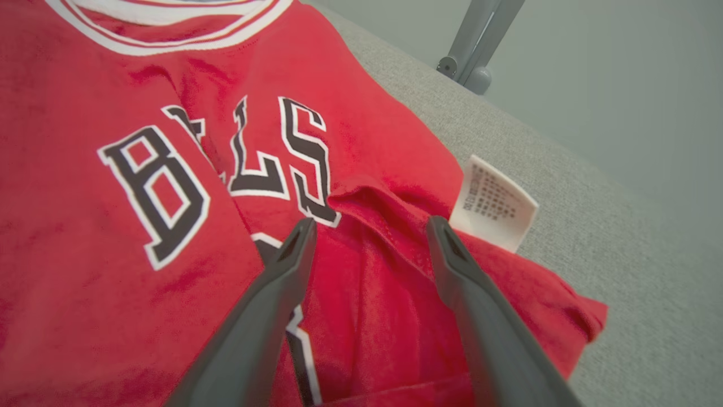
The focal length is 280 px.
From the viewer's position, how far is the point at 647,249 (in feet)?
0.536

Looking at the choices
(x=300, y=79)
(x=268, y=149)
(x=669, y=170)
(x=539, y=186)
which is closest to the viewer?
(x=268, y=149)

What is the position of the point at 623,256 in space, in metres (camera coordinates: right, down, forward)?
(0.151, 0.032, 0.155)

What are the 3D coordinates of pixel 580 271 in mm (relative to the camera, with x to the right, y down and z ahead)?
(116, 36, 143)

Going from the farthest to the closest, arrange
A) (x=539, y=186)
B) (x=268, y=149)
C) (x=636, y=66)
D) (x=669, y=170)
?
(x=669, y=170) > (x=636, y=66) > (x=539, y=186) > (x=268, y=149)

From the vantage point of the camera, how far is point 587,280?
14.1 cm

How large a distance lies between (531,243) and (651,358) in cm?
7.7

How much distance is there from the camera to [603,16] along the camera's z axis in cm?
33.5

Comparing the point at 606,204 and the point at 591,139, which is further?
the point at 591,139

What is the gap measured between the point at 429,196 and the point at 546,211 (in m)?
0.084

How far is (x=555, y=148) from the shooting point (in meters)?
0.200

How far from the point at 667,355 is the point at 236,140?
0.235 metres

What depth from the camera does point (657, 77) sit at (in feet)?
1.112

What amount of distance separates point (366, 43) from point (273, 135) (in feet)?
0.492

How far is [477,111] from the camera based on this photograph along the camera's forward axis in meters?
0.205

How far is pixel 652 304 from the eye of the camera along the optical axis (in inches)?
5.60

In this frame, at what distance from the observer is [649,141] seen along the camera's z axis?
38.7 centimetres

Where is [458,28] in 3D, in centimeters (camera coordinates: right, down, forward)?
(15.6, -27.6, 43.7)

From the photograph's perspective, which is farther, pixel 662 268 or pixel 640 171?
pixel 640 171

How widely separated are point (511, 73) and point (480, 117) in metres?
0.329

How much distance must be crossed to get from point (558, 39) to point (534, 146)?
30.8 centimetres

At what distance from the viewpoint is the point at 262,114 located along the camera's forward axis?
0.133 m
